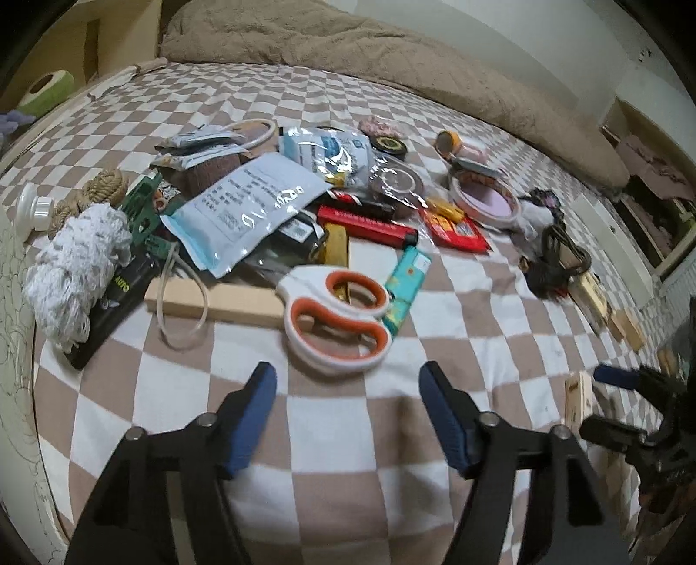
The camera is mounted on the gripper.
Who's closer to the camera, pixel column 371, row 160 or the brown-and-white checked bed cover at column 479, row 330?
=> brown-and-white checked bed cover at column 479, row 330
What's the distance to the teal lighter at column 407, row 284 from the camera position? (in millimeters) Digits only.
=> 173
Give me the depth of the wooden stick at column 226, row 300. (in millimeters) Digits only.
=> 131
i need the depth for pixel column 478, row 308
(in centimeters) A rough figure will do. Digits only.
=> 18
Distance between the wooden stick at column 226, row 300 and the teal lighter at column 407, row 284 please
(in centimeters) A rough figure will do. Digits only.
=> 11
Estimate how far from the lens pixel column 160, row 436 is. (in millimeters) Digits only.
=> 63
